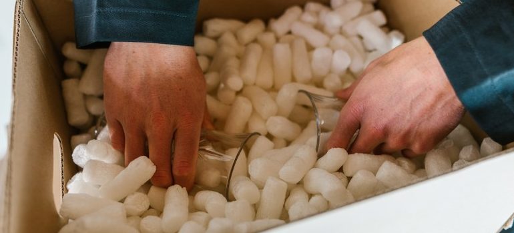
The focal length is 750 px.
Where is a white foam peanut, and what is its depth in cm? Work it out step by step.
Location: (83, 205)
Edge pixels: (61, 207), (121, 203)
Apparent size = sqrt((121 - 61)^2 + (207 - 203)^2) = 60 px
Actual size ≈ 4.6 cm
Distance = focal length * actual size / apparent size = 750 * 4.6 / 60 = 57.5 cm
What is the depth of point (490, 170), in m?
0.53
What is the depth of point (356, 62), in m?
0.77
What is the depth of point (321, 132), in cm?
68.6
